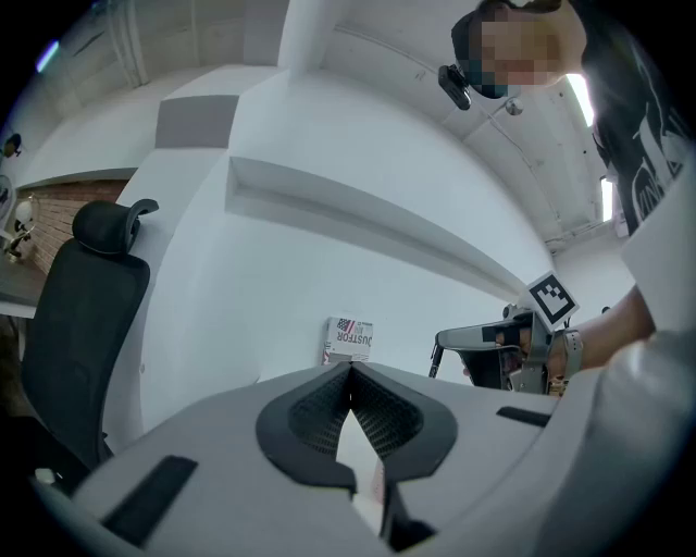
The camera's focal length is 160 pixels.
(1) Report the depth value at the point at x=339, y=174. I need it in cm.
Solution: 58.3 cm.
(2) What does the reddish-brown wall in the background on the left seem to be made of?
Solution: Brick
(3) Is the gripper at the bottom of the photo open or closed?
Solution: Its jaws look closed or nearly closed, with the tips meeting.
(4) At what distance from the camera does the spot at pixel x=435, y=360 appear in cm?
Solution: 22.9 cm.
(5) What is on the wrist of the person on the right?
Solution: A watch
